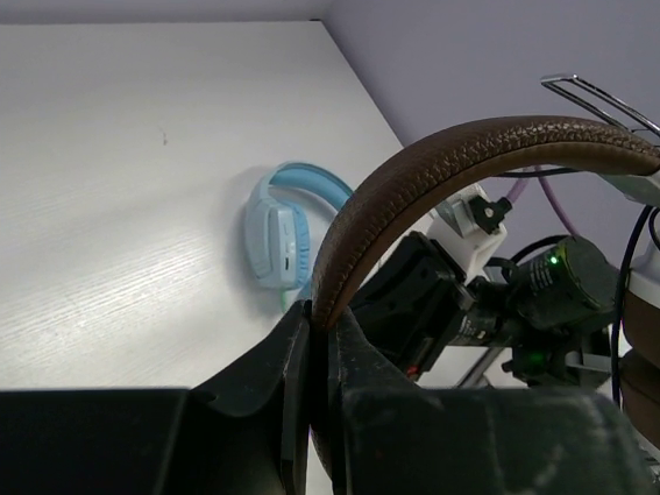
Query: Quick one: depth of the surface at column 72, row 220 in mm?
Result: 493 mm
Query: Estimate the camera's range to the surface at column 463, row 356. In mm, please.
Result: 740 mm
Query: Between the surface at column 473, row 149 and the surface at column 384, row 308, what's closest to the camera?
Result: the surface at column 473, row 149
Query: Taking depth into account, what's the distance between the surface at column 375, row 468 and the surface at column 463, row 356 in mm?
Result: 761 mm
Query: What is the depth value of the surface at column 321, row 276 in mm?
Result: 125 mm
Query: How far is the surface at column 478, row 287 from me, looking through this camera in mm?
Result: 347 mm
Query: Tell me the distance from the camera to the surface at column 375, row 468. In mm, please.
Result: 29 mm
